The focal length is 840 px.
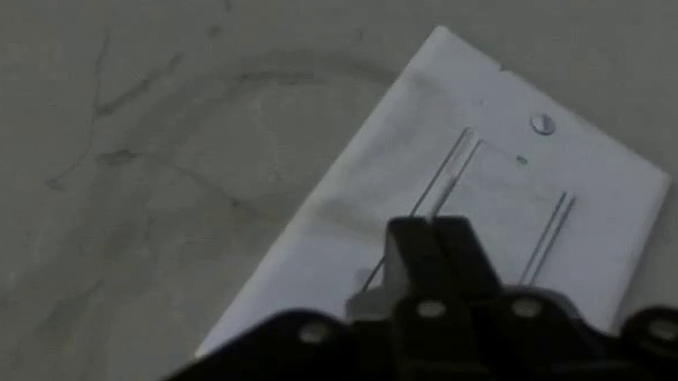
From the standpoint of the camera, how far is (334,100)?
0.747 feet

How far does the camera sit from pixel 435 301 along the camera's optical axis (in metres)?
0.132

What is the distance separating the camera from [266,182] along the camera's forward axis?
0.686 feet

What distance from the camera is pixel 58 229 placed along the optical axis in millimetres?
187

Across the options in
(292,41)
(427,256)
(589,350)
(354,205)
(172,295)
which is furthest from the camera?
(292,41)

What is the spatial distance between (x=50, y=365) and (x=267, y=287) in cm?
5.1

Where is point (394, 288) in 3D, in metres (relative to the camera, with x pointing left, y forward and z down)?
(-0.010, 0.154, 0.018)

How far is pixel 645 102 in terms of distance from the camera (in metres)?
0.262

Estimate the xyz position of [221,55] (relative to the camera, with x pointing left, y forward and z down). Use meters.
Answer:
(0.032, 0.224, -0.036)

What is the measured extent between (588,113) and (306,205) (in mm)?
96

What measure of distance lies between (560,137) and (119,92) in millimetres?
122

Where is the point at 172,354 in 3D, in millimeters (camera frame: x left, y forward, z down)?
(37, 181, 36)

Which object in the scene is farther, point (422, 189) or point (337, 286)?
point (422, 189)

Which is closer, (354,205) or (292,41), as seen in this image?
(354,205)

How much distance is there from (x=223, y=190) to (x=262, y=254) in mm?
19

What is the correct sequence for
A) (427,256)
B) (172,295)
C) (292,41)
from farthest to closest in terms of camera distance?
(292,41) > (172,295) > (427,256)

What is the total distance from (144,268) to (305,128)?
0.191 feet

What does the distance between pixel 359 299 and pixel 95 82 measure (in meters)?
0.087

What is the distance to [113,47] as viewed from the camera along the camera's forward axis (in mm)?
216

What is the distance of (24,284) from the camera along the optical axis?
179 mm

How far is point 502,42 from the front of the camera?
25.7 centimetres

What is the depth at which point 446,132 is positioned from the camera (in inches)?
9.05

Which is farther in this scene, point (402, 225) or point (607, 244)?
point (607, 244)
